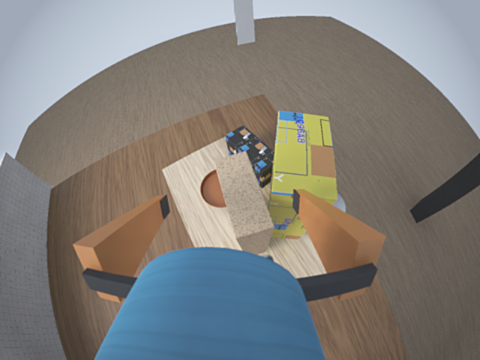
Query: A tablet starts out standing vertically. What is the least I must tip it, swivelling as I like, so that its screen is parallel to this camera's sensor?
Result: 62 deg
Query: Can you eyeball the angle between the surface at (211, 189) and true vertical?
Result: 90 deg
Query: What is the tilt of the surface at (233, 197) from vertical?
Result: 90 deg
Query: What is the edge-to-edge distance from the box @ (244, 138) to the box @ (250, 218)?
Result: 53 millimeters
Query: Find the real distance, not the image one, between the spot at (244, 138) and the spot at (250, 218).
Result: 252 millimeters
